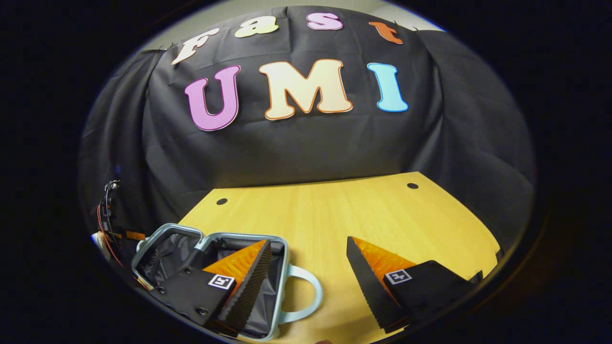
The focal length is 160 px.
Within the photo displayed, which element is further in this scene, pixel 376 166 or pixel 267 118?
pixel 376 166

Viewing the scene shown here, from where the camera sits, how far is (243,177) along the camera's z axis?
26.42 inches

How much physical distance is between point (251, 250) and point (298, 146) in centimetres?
54.4

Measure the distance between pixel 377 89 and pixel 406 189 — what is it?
1.736ft

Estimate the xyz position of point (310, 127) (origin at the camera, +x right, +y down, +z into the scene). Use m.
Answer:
(0.016, -0.223, 0.590)

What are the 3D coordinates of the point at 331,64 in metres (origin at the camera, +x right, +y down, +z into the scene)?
(0.107, -0.546, 0.481)

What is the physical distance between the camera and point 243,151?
0.61 meters

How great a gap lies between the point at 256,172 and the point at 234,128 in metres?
0.24

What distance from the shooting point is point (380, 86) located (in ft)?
1.70

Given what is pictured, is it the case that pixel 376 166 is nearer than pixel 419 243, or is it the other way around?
pixel 419 243

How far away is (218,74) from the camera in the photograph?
0.43 metres

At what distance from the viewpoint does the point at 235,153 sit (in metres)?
0.61

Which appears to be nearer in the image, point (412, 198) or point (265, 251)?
point (265, 251)

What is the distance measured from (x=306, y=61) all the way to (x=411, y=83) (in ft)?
1.79

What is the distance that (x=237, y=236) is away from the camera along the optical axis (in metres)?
0.34

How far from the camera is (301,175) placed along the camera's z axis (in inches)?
26.97

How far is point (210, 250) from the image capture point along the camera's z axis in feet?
0.96
